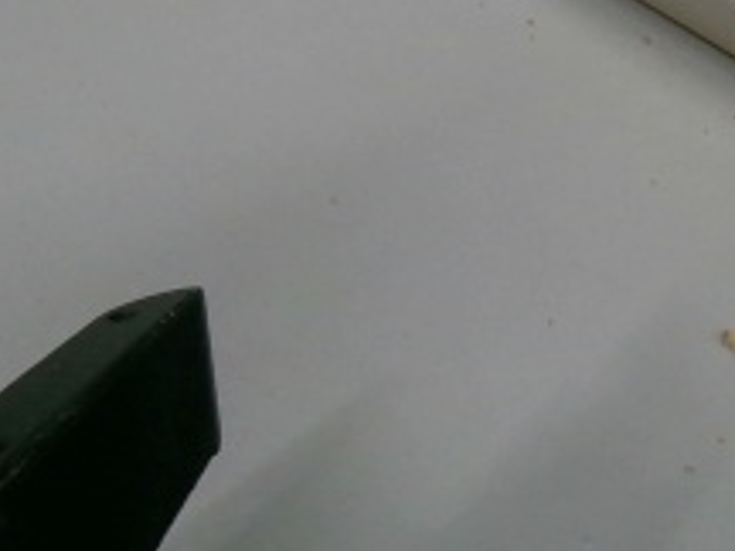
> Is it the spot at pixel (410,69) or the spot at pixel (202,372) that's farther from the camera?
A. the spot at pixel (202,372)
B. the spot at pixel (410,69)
B
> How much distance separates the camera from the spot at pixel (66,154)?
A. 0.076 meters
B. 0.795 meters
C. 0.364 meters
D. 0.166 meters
D
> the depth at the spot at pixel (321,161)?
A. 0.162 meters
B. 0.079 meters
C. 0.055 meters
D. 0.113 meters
A
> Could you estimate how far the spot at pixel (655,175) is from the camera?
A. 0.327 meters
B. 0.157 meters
B
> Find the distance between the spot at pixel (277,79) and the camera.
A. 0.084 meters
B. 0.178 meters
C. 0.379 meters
B
